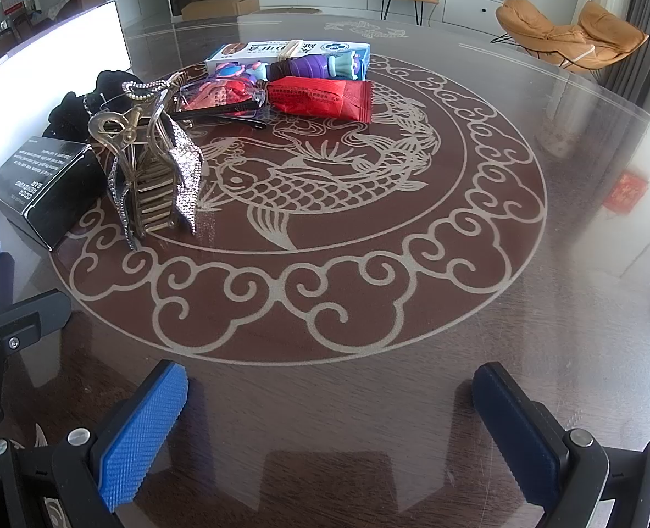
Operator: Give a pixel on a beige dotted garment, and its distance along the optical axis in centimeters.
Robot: The camera can't see the beige dotted garment from here.
